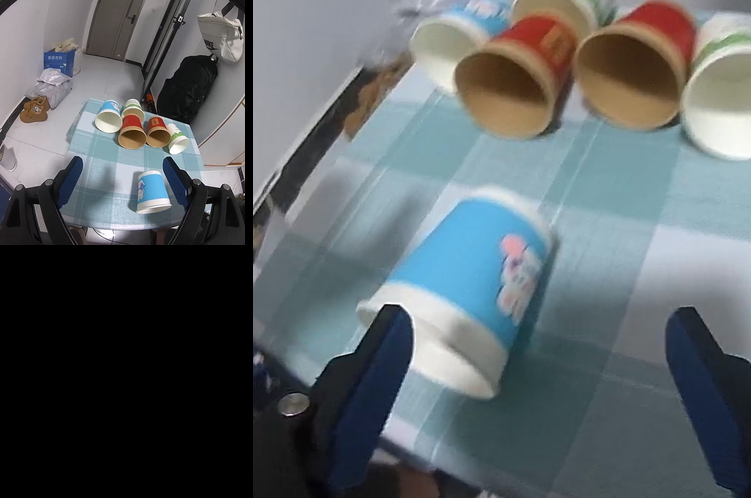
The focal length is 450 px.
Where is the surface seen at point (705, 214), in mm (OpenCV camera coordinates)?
(110, -17, 225)

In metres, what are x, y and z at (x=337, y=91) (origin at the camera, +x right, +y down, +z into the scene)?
(-0.463, -0.420, 1.128)

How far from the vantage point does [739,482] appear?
0.208 feet

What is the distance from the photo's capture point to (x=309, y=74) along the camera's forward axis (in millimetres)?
1042

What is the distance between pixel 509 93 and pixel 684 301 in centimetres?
20.3

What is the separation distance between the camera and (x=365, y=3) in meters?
1.114

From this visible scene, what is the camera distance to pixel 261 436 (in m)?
0.070

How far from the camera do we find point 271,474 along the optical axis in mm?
62

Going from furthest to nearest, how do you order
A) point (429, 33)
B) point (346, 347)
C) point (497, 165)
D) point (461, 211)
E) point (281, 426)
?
point (429, 33) > point (497, 165) > point (346, 347) > point (461, 211) > point (281, 426)

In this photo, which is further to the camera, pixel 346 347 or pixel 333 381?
pixel 346 347

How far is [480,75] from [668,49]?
137 millimetres

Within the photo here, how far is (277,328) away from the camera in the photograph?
278 millimetres

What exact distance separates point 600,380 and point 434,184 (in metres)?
0.175

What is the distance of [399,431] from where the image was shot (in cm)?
21.4

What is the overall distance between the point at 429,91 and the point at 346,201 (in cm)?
12.4

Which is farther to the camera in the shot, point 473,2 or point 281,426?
point 473,2

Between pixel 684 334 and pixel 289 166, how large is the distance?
1134 millimetres

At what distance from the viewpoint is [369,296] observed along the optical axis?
0.269 meters

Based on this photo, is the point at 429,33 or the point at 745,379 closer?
the point at 745,379

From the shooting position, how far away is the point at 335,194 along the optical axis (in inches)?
13.13

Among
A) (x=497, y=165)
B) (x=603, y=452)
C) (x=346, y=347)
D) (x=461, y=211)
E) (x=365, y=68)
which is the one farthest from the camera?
(x=365, y=68)

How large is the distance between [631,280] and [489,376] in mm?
91

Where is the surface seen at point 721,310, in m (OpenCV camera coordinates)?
(0.103, 0.032, 0.195)
